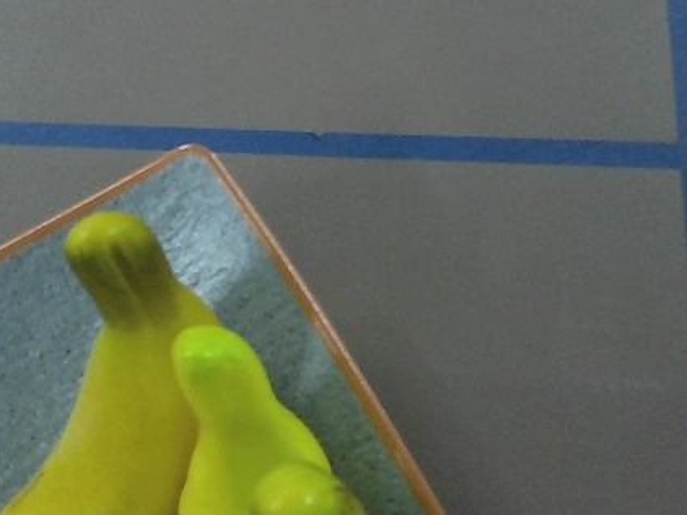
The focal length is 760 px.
Q: Determine whether the point at 638,473 is positioned farther from the camera than the point at 228,455.
A: Yes.
Q: Depth to the point at 88,476, please.
A: 16.9 centimeters.
Q: how much behind the point at 207,463 is the point at 28,243
A: 5.1 centimeters.
Q: Can you tell how far the point at 580,512 is from the camera?
A: 24.2 centimeters.
Q: Quick check: how far is the point at 472,442 from the point at 88,476?
A: 12.8 centimeters.
